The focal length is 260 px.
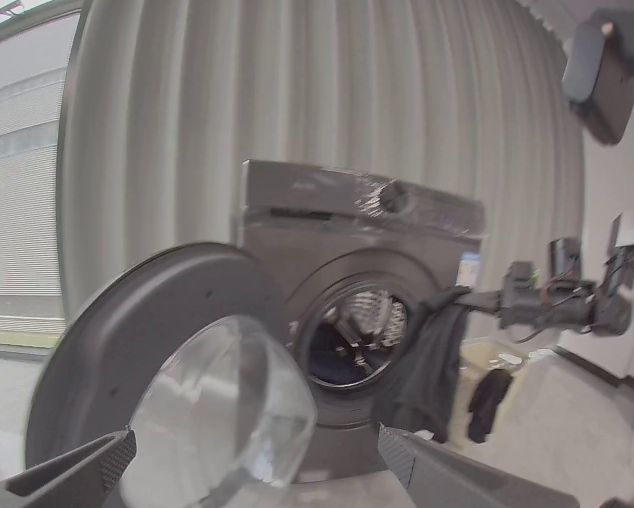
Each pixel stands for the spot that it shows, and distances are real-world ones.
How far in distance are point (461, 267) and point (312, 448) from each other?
593mm

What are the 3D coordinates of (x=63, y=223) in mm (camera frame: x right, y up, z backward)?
(-979, 173, -726)

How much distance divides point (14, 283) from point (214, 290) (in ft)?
4.809

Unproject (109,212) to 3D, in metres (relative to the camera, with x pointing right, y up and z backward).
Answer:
(-0.759, 0.190, -0.783)

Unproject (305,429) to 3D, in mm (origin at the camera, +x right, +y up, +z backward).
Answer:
(-6, -265, -344)

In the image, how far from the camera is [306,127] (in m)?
0.999

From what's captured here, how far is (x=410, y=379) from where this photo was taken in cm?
41.4

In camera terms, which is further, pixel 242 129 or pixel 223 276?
pixel 242 129

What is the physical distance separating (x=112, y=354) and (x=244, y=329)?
0.181m

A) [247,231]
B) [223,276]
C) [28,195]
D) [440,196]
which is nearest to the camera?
[223,276]

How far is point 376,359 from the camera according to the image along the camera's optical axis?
81.7 centimetres

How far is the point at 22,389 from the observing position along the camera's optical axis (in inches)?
22.89

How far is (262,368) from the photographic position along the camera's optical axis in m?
0.319

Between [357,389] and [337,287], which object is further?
[357,389]

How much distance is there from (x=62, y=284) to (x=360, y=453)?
127.9 cm

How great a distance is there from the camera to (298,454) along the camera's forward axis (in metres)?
0.327

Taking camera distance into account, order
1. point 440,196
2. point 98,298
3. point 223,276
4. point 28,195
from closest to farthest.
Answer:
point 98,298, point 223,276, point 440,196, point 28,195

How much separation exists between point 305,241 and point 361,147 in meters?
0.754

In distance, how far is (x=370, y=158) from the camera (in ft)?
3.560

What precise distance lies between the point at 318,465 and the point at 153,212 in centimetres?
101.4

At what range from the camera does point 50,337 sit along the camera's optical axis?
2.759ft

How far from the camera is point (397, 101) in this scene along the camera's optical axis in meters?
1.130

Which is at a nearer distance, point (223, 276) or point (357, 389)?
point (223, 276)
